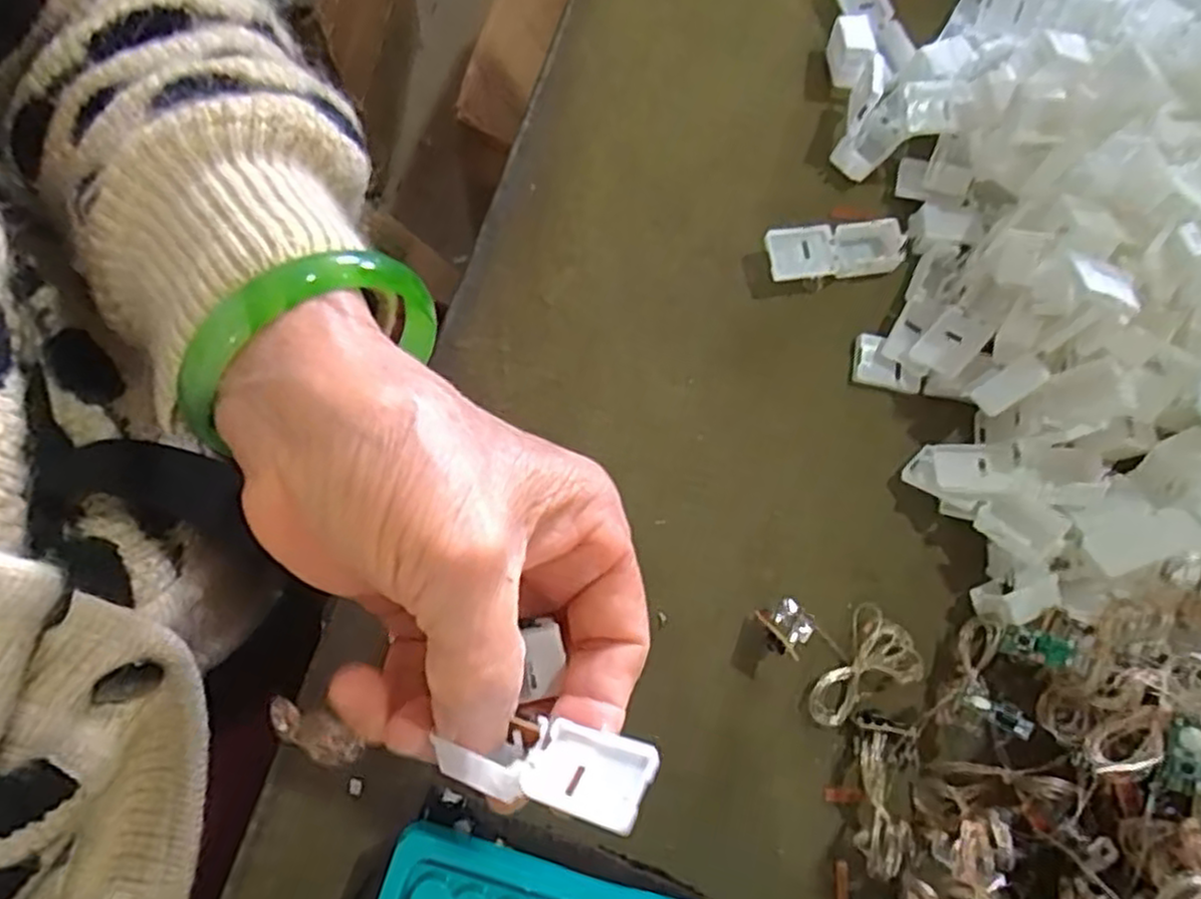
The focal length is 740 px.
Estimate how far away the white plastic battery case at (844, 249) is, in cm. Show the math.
Edge pixels: (766, 256), (905, 244)
Real span ≈ 5.5 cm
Apparent span = √((905 − 766)² + (256 − 244)²) = 140 px
Distance from the camera = focal length × real span ÷ apparent span = 740 × 5.5 ÷ 140 = 29.1 cm
